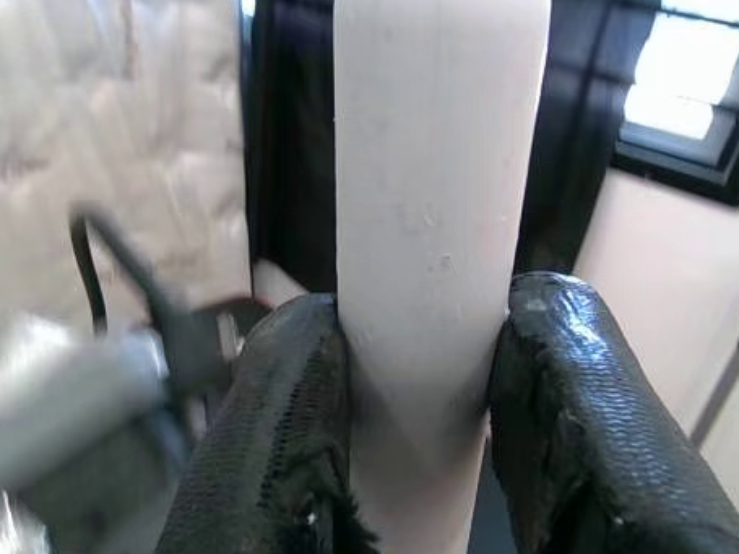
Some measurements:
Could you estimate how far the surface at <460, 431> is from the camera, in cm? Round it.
9
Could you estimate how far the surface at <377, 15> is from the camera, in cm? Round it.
7
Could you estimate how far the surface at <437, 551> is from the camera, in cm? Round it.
10
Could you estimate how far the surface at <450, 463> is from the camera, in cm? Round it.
9
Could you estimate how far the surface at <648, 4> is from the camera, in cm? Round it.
95
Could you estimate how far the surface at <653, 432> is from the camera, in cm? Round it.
6
